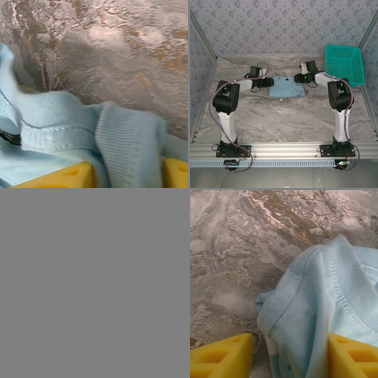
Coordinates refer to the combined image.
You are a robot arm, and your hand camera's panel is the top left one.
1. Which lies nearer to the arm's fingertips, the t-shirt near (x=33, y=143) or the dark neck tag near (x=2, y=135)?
t-shirt
